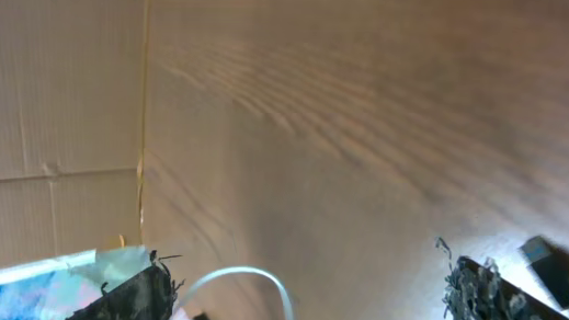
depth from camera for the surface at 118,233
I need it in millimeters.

882 mm, roughly.

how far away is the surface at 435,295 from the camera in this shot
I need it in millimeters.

It's about 268 mm away.

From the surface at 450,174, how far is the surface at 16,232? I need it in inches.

I get 33.5 in.

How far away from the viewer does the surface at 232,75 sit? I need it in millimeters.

487 mm.

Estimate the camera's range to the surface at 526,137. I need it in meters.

0.211 m, roughly.

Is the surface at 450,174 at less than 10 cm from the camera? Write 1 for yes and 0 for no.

0

